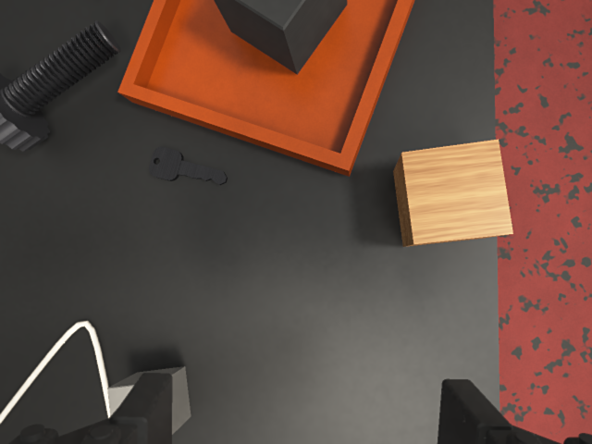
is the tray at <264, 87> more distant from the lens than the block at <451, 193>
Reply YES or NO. YES
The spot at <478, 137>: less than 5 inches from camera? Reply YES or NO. NO
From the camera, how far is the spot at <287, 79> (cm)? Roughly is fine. 24 centimetres
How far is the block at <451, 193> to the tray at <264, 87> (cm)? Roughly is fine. 12 centimetres
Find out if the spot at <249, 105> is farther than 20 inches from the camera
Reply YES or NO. NO
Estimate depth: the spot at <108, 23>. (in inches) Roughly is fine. 10 inches
